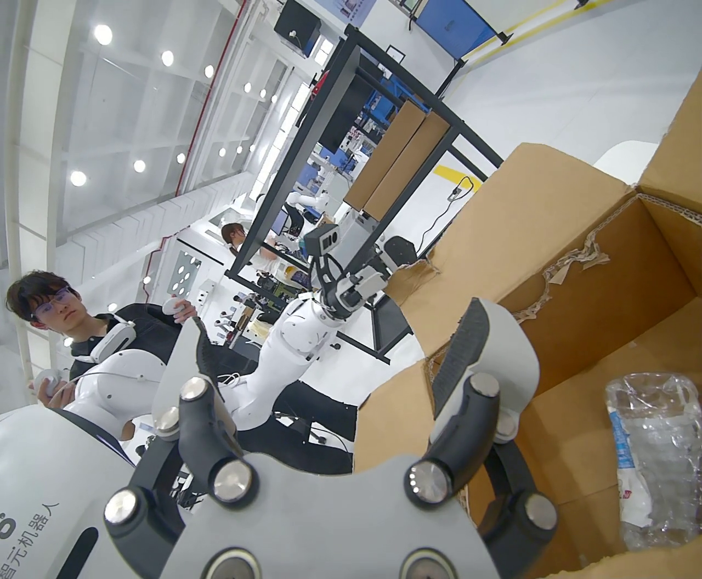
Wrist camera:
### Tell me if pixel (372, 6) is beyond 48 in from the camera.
yes

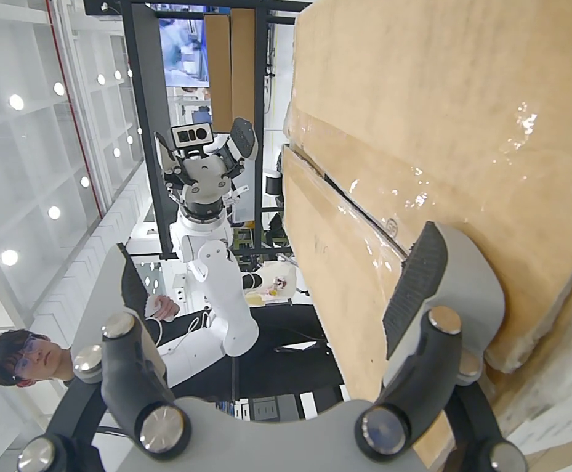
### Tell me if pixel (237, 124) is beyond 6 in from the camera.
yes

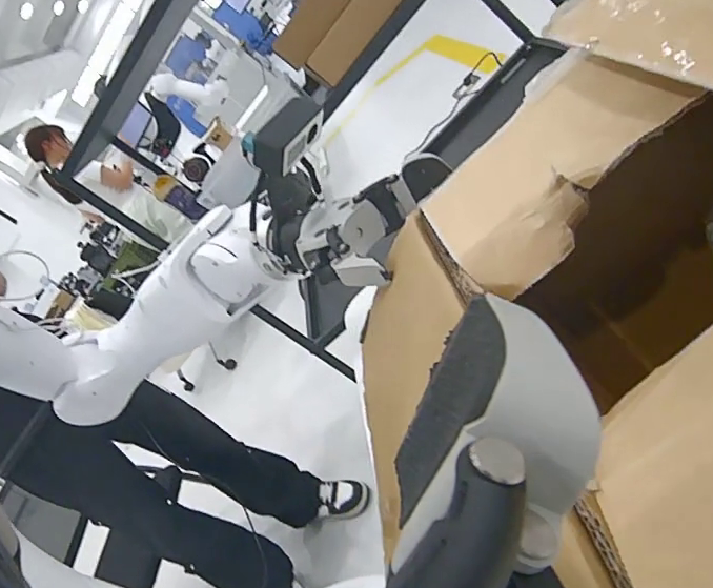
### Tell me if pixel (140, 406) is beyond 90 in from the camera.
no

